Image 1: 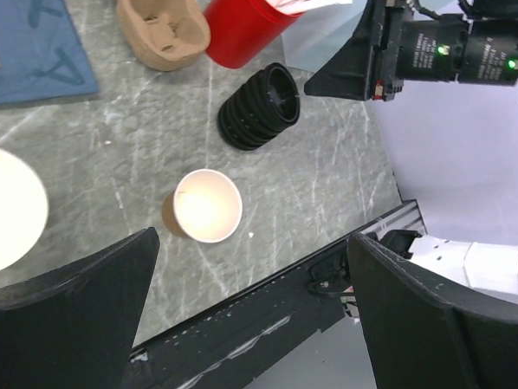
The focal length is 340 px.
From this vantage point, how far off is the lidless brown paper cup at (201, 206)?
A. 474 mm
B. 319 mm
A
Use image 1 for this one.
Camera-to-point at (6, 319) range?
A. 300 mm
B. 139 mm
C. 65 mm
C
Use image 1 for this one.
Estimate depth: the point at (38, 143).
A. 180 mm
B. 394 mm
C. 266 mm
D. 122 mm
B
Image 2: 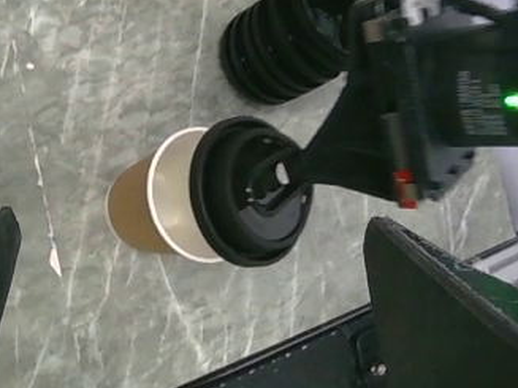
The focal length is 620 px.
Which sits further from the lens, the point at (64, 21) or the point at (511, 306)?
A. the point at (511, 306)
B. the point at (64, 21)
B
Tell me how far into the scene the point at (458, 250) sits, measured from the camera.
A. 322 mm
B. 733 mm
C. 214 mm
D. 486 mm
B
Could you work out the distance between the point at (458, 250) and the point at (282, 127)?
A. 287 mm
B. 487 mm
A
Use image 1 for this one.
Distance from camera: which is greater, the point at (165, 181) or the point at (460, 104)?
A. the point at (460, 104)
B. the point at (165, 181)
A
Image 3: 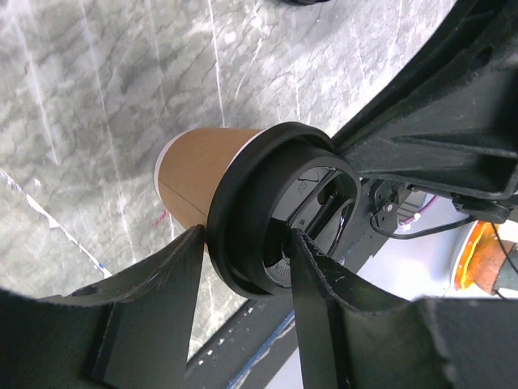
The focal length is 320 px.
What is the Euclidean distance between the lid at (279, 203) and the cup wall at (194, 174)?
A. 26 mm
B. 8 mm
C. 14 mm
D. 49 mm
D
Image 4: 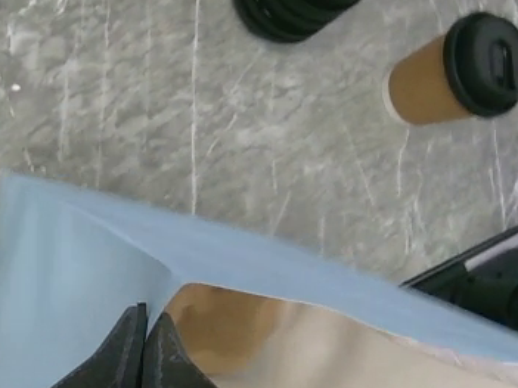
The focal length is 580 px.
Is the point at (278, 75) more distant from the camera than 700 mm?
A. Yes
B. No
B
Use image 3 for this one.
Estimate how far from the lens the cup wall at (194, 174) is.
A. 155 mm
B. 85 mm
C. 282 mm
A
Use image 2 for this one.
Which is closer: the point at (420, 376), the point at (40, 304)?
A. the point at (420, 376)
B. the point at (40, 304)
A
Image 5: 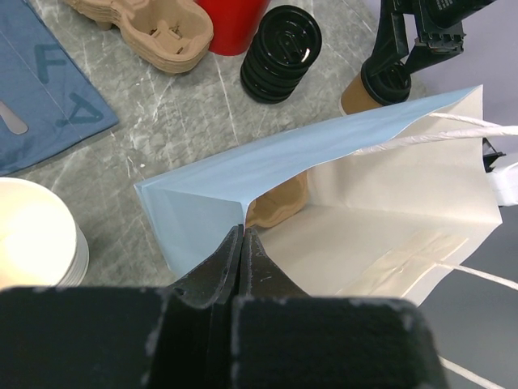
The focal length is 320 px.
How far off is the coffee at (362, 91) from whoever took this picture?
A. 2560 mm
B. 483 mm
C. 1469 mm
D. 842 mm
B
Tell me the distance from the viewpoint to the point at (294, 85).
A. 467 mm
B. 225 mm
A
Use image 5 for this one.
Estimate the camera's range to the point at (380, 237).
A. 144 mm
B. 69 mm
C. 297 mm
C
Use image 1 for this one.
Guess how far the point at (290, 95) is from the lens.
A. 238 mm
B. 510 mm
B
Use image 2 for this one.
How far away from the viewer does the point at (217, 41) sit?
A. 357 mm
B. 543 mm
B
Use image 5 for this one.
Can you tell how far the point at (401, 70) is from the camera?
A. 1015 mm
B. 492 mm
B
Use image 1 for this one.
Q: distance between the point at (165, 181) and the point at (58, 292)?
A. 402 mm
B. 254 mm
A
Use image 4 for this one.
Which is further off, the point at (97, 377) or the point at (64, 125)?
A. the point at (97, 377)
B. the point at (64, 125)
B
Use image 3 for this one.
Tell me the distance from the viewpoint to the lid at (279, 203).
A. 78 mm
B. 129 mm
B
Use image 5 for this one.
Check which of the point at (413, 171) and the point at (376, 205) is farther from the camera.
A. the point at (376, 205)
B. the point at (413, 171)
A
